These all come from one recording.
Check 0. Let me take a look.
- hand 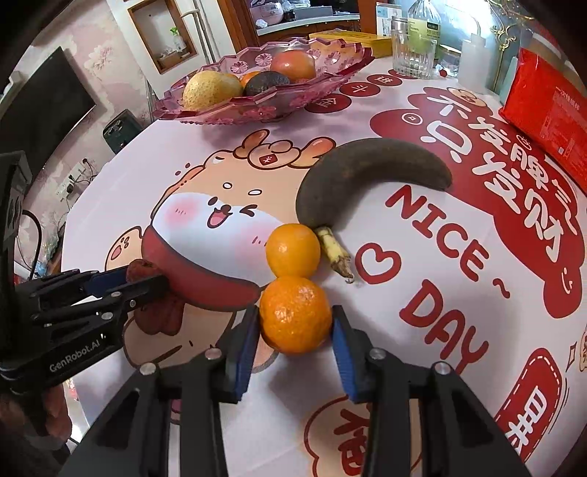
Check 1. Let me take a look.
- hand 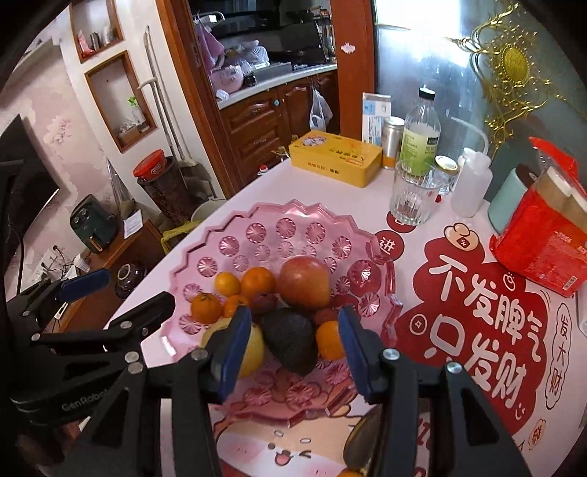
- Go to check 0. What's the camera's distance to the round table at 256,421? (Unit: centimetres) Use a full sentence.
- The distance from the camera to the round table at 256,421 is 10.7 cm.
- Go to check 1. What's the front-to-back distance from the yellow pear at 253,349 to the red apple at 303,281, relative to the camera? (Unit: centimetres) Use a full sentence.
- The red apple at 303,281 sits deeper in the scene than the yellow pear at 253,349, by 4.4 cm.
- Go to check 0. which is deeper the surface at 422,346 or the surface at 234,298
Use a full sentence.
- From the camera's viewpoint, the farther of the surface at 422,346 and the surface at 234,298 is the surface at 234,298.
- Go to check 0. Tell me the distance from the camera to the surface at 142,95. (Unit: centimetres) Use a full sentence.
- Judging by eye, the surface at 142,95 is 95.4 cm from the camera.
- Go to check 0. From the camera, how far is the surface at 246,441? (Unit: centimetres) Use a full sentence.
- The camera is separated from the surface at 246,441 by 10.1 cm.
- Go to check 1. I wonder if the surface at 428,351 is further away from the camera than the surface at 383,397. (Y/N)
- Y.
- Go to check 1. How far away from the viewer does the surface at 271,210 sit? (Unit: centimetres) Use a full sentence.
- The surface at 271,210 is at a depth of 31.4 cm.
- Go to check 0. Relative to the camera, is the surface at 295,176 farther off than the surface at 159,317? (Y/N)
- Y.
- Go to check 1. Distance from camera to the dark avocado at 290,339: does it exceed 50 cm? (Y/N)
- N.
